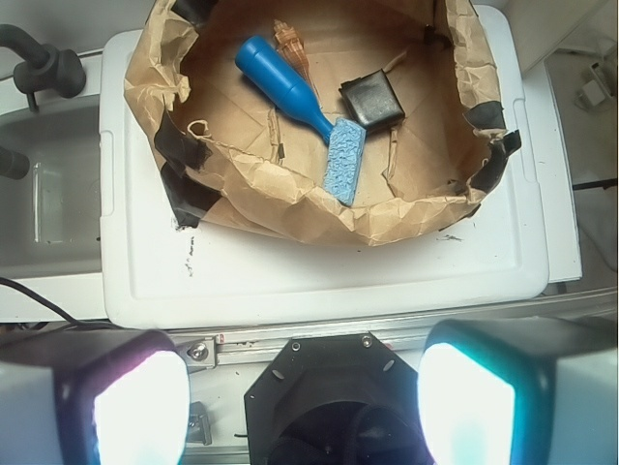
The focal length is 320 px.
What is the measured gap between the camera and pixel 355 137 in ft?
0.888

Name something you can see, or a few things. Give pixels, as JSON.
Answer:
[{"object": "white lid", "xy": [290, 276]}]

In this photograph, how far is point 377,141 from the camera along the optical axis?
0.292 metres

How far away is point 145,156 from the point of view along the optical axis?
1.004ft
